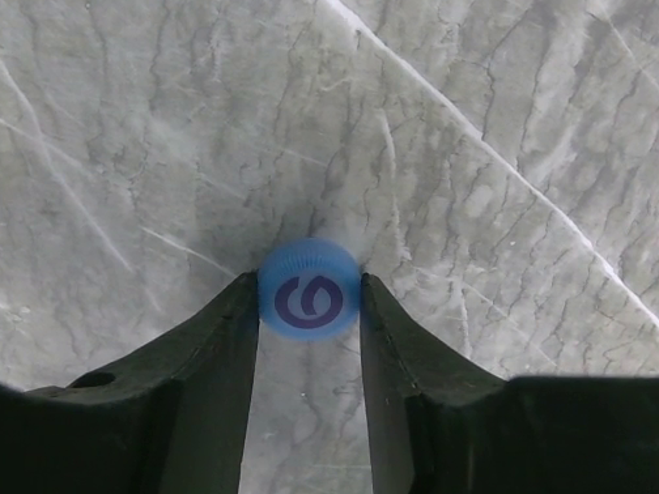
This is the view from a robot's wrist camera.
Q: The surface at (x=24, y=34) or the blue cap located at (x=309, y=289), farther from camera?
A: The blue cap located at (x=309, y=289).
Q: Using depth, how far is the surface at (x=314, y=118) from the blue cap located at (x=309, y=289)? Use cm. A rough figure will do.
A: 5 centimeters.
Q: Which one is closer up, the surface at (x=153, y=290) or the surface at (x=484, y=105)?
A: The surface at (x=484, y=105).
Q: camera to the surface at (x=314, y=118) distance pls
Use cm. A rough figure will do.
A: 13 centimeters.
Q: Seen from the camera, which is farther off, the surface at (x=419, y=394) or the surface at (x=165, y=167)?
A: The surface at (x=165, y=167).
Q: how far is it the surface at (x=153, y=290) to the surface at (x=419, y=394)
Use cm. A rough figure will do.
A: 11 centimeters.
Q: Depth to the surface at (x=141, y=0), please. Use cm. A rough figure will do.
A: 11 centimeters.
